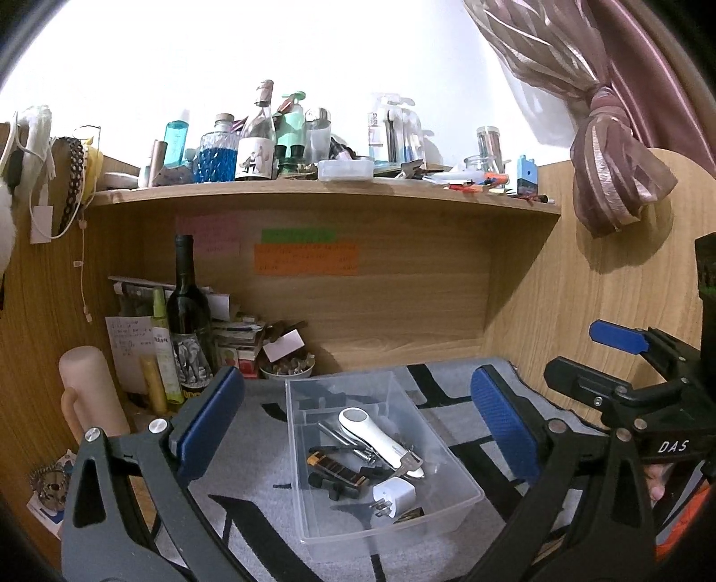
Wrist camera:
**Question:** Checking: how far is the dark wine bottle at (188,317) from my camera right now, in inches?
**Answer:** 13.0

**Question:** I need to know if the white plug adapter at (394,496) is closer than 20 in to the camera. Answer yes or no.
**Answer:** yes

**Question:** What is the direct line distance between the white plug adapter at (394,496) and the dark wine bottle at (188,317), in inches?
**Answer:** 13.3

**Question:** Camera-to-cluttered wooden shelf at (322,192) range, in inches?
**Answer:** 12.2

**Question:** How far would I have to move to get from the cluttered wooden shelf at (322,192) to the point at (280,230) in a straight line, in inches?
**Answer:** 9.2

